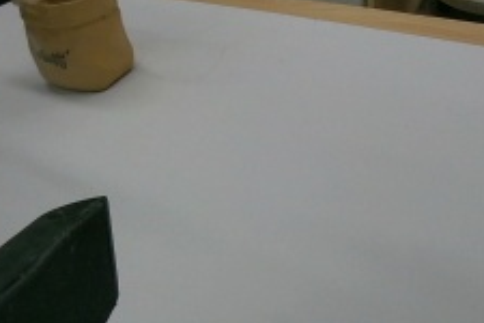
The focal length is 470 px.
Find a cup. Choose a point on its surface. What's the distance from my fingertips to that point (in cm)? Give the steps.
Where the fingertips would meet: at (322, 211), depth ≈ 11.2 cm
Cup: at (82, 50), depth ≈ 37.4 cm
Forward = object depth - fingertip depth = 37.4 - 11.2 = 26.2 cm
Right of the fingertips ≈ -17.1 cm
Down from the fingertips ≈ -11.4 cm
Straight-line distance = √(forward² + right² + down²) = √(26.2² + (-17.1)² + (-11.4)²) = 33.3 cm
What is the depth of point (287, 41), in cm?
44.4
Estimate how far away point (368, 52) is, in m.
0.416
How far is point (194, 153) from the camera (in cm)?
32.3
